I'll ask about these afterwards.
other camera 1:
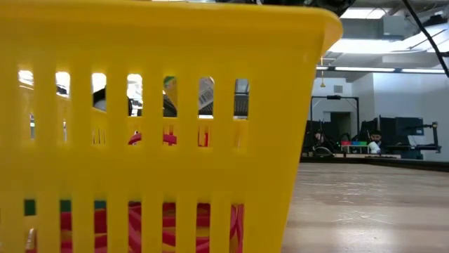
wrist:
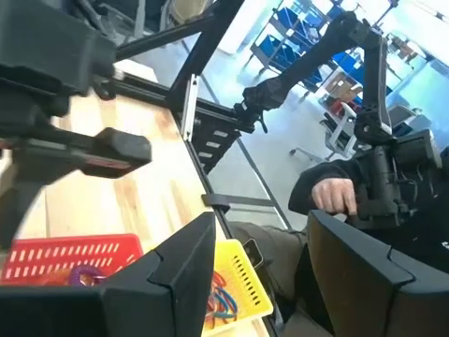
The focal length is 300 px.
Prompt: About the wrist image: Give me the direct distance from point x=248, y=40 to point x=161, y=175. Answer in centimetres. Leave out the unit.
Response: 423.5

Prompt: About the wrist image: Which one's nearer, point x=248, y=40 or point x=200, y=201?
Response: point x=200, y=201

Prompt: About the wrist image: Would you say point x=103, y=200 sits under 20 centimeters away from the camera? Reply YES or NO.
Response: NO

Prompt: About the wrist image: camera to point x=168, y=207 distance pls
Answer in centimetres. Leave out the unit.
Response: 50.7

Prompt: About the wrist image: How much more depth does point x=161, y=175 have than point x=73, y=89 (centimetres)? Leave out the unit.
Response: 40.3

